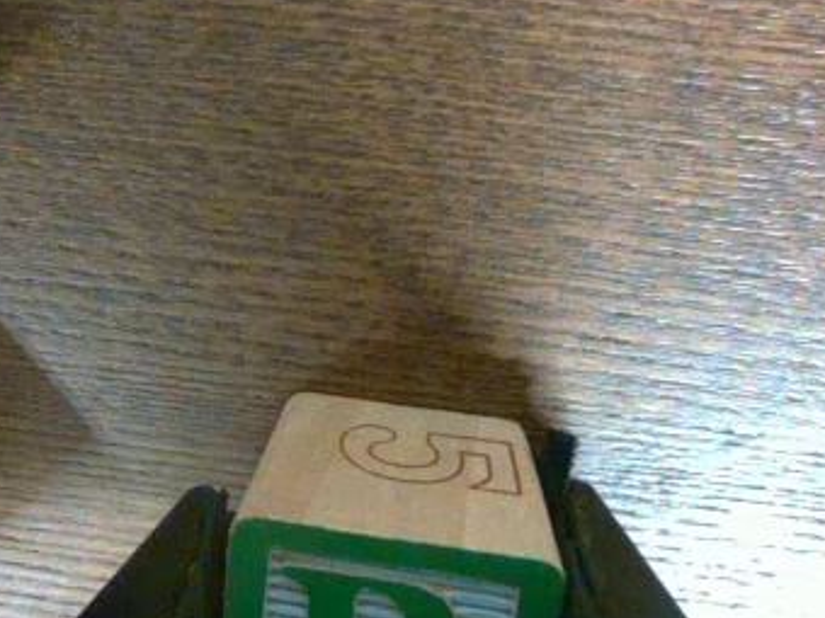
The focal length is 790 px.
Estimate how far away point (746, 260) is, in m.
0.092
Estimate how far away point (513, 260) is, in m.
0.095
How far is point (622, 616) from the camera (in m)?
0.069
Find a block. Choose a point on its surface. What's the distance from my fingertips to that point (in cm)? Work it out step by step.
Where the fingertips would meet: at (340, 533), depth ~ 9.5 cm
Block: at (394, 575), depth ~ 6.9 cm
Forward = object depth - fingertip depth = 6.9 - 9.5 = -2.6 cm
Right of the fingertips ~ 0.5 cm
Down from the fingertips ~ -0.6 cm
Distance = sqrt(forward**2 + right**2 + down**2) = sqrt((-2.6)**2 + 0.5**2 + (-0.6)**2) = 2.7 cm
